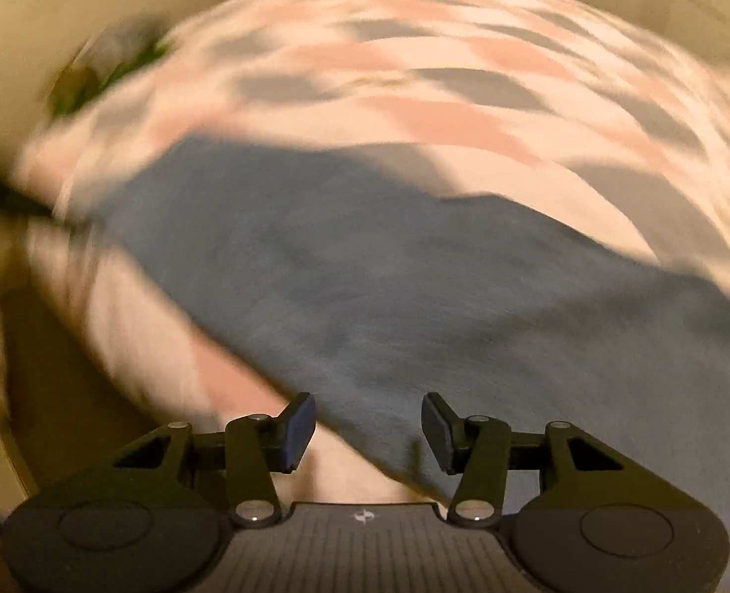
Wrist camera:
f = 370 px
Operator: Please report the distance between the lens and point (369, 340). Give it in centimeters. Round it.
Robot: 19 cm.
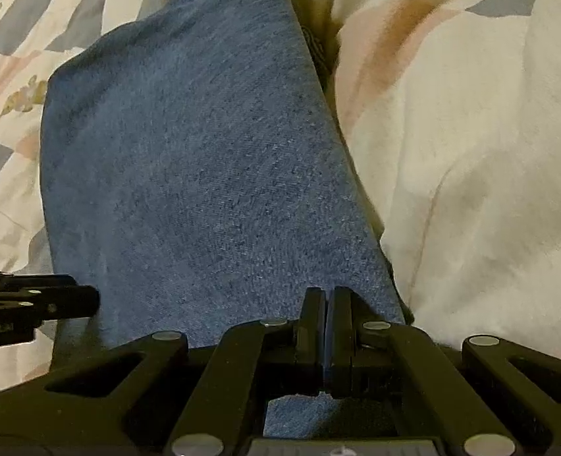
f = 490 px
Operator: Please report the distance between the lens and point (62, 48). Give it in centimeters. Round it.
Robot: 47 cm.
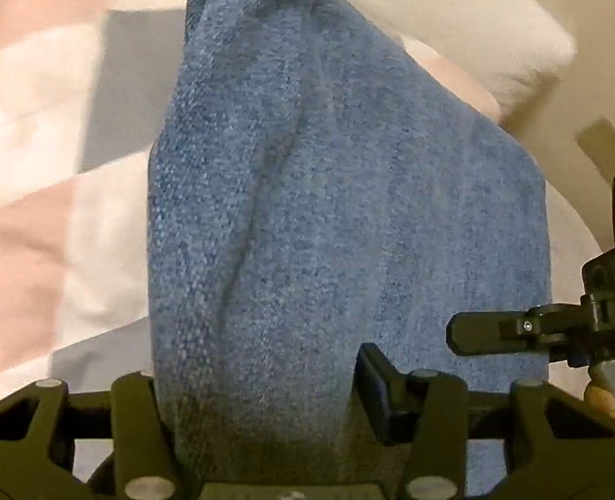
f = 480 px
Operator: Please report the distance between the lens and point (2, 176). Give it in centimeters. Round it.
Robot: 31 cm.
